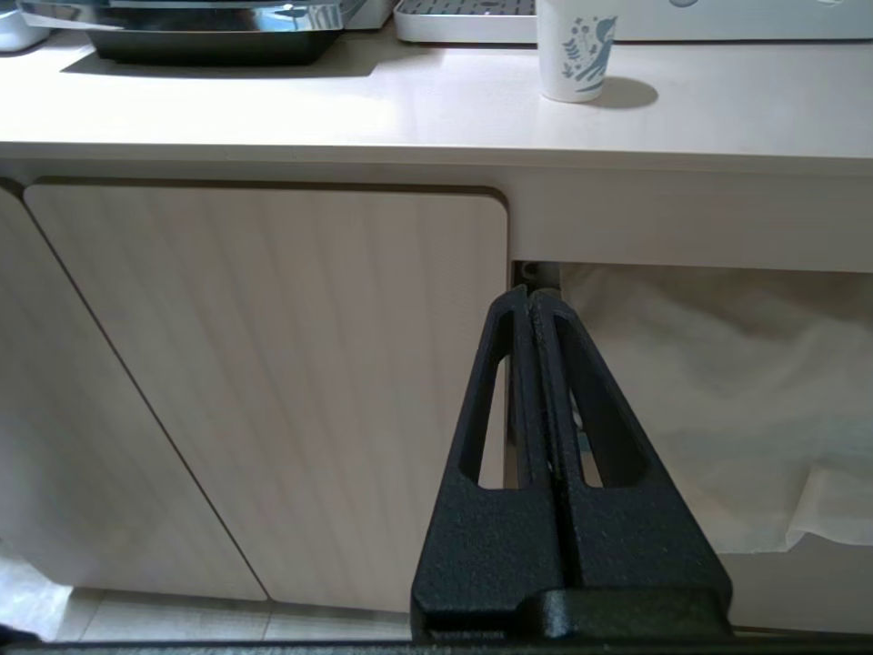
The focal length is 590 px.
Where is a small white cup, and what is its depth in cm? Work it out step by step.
Position in the image: (589, 37)
Edge pixels: (538, 50), (610, 50)
Apparent size = 610 - 538 = 72 px
Actual size: about 5.6 cm
Depth = focal length * actual size / apparent size = 590 * 5.6 / 72 = 45.9 cm
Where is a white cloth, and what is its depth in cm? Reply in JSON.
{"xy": [844, 394], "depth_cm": 70.6}
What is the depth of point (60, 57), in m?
0.593
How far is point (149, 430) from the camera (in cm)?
69.9
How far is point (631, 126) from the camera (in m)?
0.452
